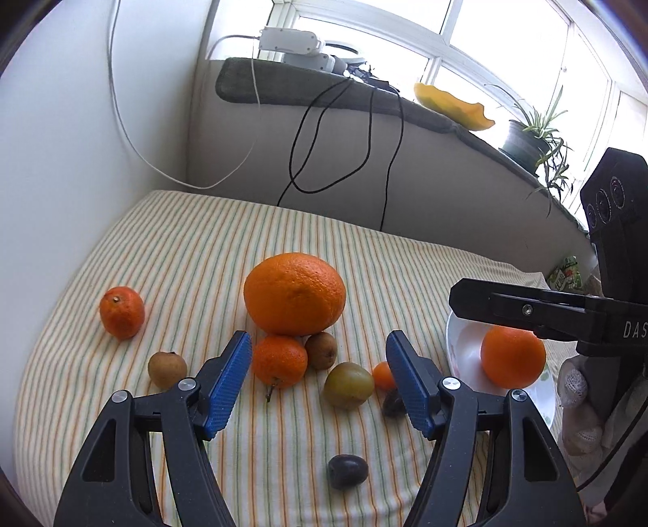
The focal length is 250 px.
1. In photo terms, if a rope tied to the small brown fruit near (167,368) is pulled leftwards, does the small brown fruit near (167,368) move away from the centre or toward the centre?
Away from the centre.
2. Would light from a torch held at the small brown fruit near (167,368) have to travel left or right across the picture to reach the green fruit near (349,383)?
Right.
3. Placing ten identical items end to end, which would make the shorter row: ten of the big orange near (293,293) or the green fruit near (349,383)?
The green fruit.
4. Could the robot's hand more easily wrap fully around the green fruit near (349,383) than around the big orange near (293,293)?
Yes.
5. To lose sight of the plate near (464,335) as quickly as possible by panning, which way should the camera go, left or right?
Left.
